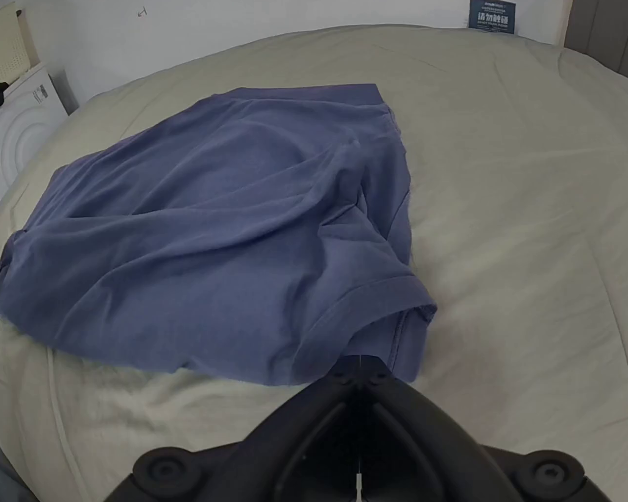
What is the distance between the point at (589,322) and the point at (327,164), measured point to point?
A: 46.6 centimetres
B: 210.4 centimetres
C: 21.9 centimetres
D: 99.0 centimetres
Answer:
C
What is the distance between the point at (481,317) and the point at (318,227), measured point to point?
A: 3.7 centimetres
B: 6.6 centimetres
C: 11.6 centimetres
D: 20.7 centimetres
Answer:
C
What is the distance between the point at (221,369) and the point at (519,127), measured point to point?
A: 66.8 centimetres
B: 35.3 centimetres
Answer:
B
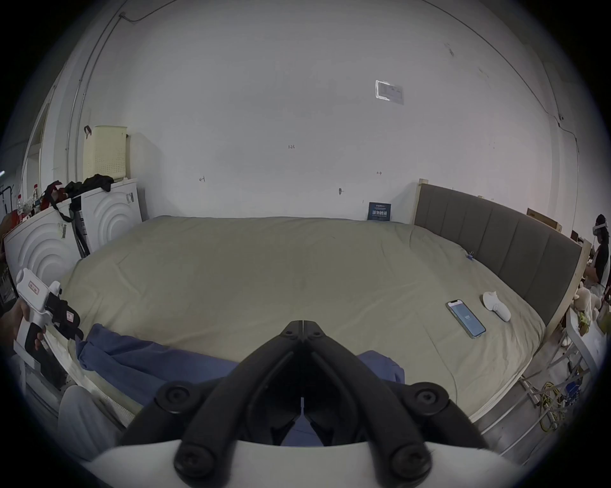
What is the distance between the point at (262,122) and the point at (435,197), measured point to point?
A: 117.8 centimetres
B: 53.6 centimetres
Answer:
A
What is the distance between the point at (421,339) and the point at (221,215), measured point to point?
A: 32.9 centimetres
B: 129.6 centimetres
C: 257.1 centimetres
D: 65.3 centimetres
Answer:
B
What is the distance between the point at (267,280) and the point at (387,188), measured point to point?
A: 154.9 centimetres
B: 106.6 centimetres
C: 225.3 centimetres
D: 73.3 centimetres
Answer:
B
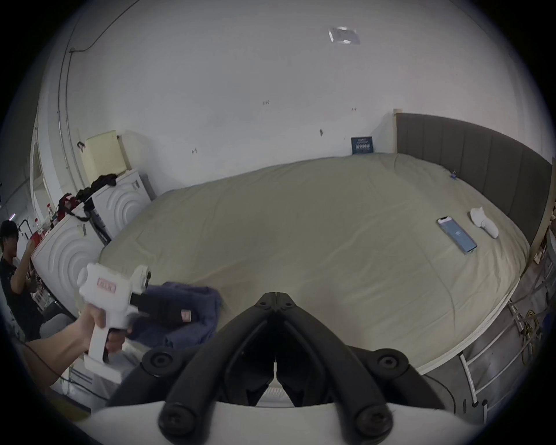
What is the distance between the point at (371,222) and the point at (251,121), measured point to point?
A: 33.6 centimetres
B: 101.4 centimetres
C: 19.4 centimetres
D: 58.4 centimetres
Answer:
B
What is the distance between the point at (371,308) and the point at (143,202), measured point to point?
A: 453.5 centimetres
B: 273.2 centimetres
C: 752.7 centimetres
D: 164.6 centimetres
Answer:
D
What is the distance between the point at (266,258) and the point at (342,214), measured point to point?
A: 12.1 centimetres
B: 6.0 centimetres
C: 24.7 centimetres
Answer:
C
